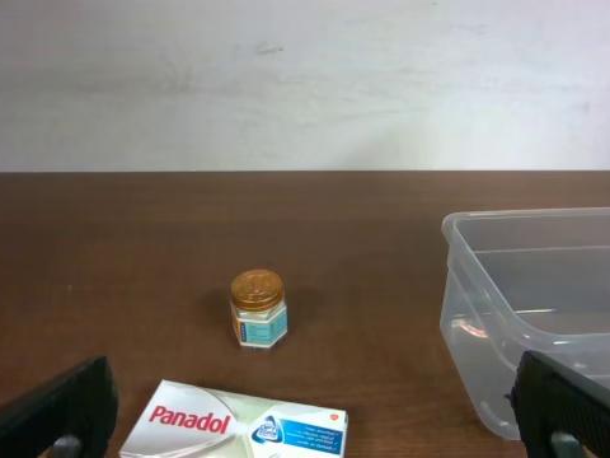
### How far do the fingertips need to slide left or right to match up with the box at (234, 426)? I need it in cm. Number only. Count right as positive.
-4.8

### Relative to my fingertips, how far to the side is the container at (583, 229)? I need it in cm. Number only. Use signs: + is right.
21.1

### For the gripper to line up with the box, what vertical move in the end effector's frame is needed? I need it in cm. Number only. Use signs: + is up.
-13.3

### how far forward along the gripper's pointing direction is the box relative to the finger tips
I need it in cm. Number only.
9.1

### Along the approach vector, what's the offset from the TCP to the container? I need it in cm. Number only.
22.3

